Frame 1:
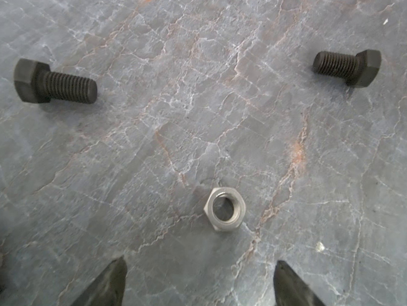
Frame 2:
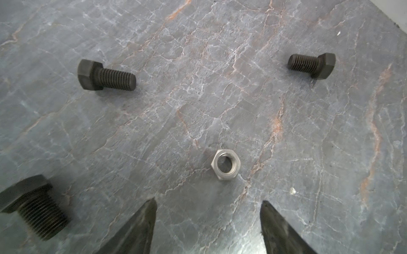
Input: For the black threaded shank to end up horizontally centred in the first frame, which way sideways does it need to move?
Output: right
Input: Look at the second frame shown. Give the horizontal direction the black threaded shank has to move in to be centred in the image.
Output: right
